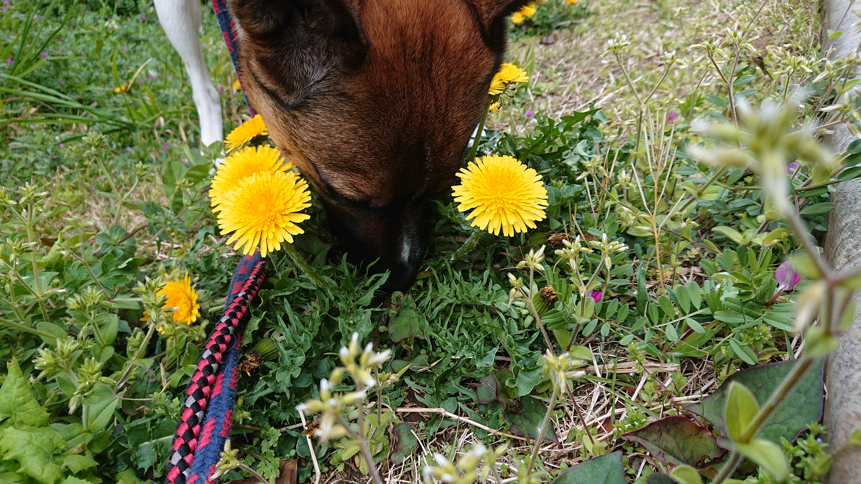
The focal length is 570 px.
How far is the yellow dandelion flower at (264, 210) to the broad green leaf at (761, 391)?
21.4 centimetres

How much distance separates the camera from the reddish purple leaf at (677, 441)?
21.4 centimetres

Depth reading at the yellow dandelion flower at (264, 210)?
25.7 centimetres

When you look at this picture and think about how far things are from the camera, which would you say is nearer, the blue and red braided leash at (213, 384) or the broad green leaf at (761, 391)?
the broad green leaf

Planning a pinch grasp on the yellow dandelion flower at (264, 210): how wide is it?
4.4 centimetres

